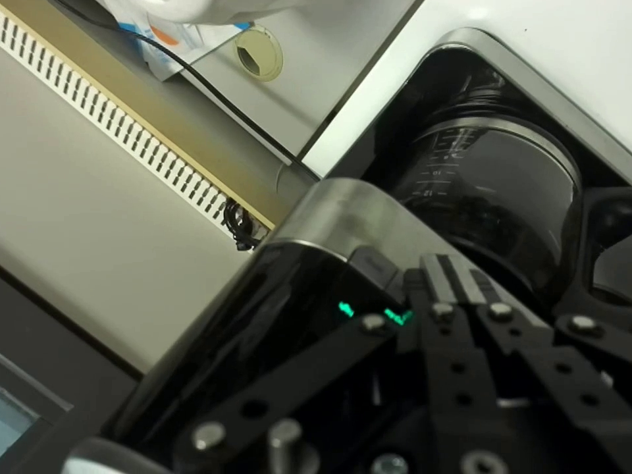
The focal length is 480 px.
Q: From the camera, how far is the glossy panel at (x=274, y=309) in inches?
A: 6.2 inches
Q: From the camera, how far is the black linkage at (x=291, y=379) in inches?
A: 4.0 inches
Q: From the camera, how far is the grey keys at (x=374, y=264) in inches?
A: 6.7 inches
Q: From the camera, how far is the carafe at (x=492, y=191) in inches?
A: 10.8 inches
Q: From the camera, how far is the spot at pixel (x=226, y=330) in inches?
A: 6.1 inches
